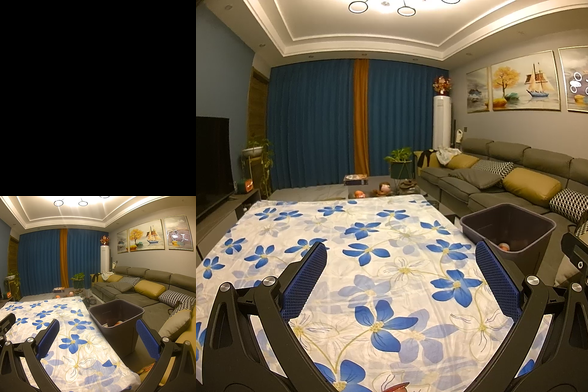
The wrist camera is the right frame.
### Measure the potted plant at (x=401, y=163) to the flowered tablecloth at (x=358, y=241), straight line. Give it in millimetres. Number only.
1120

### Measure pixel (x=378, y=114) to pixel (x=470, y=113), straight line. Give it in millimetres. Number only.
1719

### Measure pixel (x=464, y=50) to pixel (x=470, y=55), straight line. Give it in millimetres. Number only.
206

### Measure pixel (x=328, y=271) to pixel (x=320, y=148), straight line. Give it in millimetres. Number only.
3207

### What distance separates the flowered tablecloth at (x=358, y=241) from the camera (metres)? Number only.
0.475

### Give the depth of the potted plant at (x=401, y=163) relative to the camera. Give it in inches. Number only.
59.5

